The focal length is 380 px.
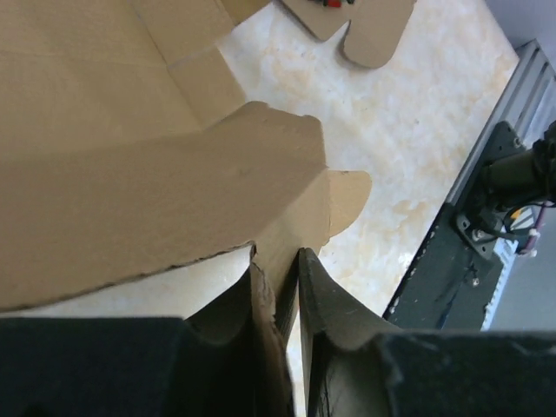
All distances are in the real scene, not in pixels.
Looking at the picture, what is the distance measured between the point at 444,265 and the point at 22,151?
382 mm

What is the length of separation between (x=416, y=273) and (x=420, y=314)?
1.58 inches

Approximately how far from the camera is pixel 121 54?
0.828 feet

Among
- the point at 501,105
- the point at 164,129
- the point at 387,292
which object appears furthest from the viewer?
the point at 501,105

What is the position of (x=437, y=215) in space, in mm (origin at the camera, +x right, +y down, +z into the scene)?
(179, 7, 416)

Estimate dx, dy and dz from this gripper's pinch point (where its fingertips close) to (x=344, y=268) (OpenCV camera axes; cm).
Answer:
(5.6, 3.4, 18.5)

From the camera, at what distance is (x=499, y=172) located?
431mm

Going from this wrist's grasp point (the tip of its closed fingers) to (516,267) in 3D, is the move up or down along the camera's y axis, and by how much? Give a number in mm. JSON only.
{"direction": "down", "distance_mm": 55}

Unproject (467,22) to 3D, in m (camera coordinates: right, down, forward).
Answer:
(0.264, -0.259, 0.510)

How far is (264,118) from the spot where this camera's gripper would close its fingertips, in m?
0.173

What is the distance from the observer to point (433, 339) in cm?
3.3

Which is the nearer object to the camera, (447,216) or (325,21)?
(325,21)

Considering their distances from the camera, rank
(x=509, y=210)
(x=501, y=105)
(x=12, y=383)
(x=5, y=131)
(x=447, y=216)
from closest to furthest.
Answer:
(x=12, y=383), (x=5, y=131), (x=447, y=216), (x=509, y=210), (x=501, y=105)

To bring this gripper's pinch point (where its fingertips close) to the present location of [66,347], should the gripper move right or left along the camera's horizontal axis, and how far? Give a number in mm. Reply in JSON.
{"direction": "left", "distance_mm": 22}

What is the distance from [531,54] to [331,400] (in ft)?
2.353

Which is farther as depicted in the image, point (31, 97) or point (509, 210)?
point (509, 210)

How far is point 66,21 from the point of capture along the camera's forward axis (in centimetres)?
23.6

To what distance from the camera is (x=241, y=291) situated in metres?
0.100

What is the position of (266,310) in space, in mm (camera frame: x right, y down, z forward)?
(-3, 25, 92)

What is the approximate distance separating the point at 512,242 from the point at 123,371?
53.6 centimetres

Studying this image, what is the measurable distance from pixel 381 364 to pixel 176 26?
28.6 centimetres

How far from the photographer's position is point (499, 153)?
0.477 meters

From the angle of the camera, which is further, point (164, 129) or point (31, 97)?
point (164, 129)

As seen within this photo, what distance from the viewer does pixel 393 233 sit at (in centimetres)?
37.1

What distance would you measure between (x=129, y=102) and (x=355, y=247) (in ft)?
0.725

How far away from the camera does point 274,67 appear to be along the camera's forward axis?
0.332 m

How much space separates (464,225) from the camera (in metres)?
0.417
